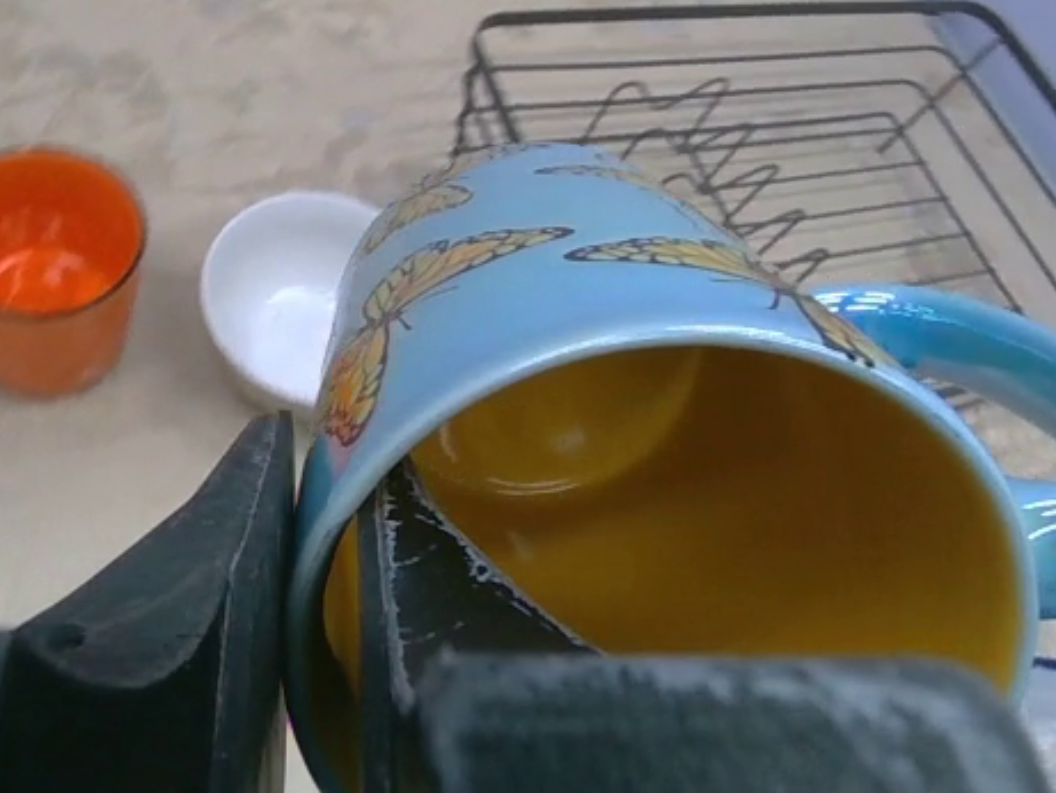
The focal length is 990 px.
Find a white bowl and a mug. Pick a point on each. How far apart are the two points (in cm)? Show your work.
White bowl: at (278, 255), depth: about 50.2 cm
Mug: at (674, 434), depth: about 17.6 cm
Gap in the image plane: about 11.1 cm
Depth gap = 50.2 - 17.6 = 32.6 cm
Total distance = sqrt(gap in the image plane^2 + depth gap^2) = sqrt(11.1^2 + 32.6^2) = 34.4 cm
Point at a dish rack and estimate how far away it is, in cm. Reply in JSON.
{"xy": [802, 113], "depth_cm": 74.3}
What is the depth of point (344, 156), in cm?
59.6
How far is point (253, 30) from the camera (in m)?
0.630
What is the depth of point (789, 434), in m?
0.153
